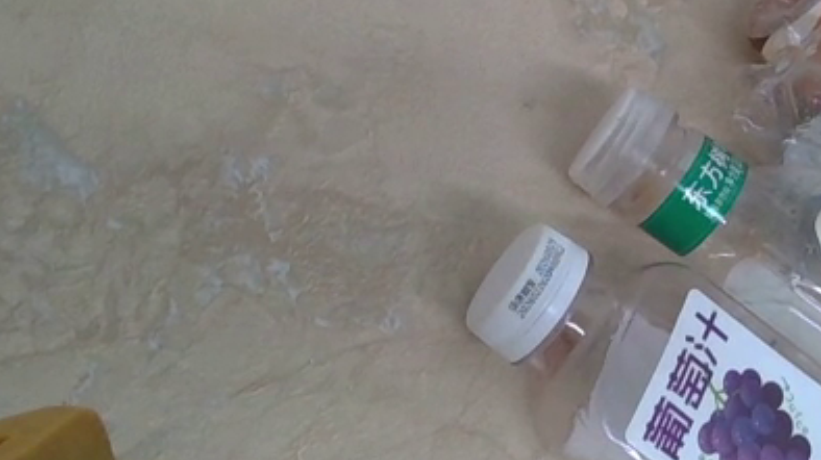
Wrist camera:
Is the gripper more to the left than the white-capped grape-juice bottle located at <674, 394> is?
Yes
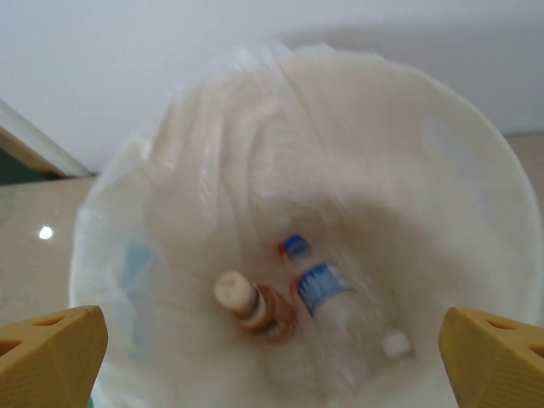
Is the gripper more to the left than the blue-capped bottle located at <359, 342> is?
Yes
